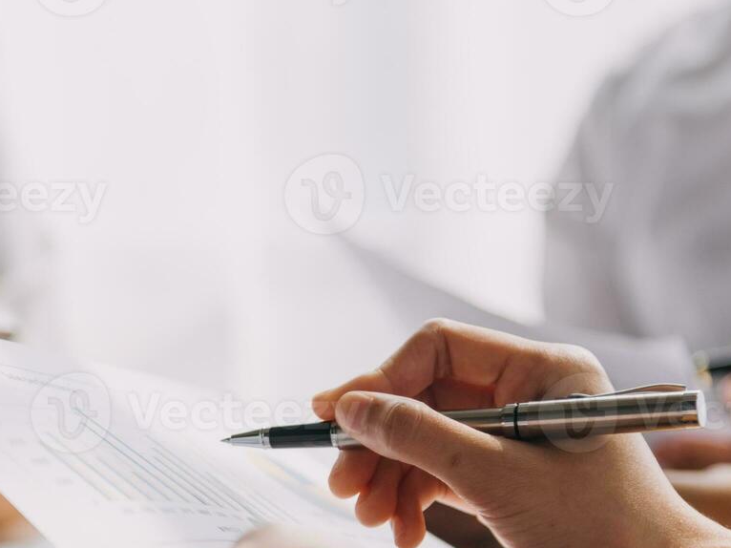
<question>How far should the jaws open to grab the silver pen at pixel [524, 419]? (Unit: centimeters)</question>
<answer>1.0 cm.</answer>
<question>Along whichever side is longest, how long is the silver pen at pixel [524, 419]? (Unit: centimeters)</question>
<answer>13.7 cm.</answer>
<question>what is distance of the silver pen at pixel [524, 419] to the camera
(Unit: centimeters)</question>
<answer>47.4 cm.</answer>
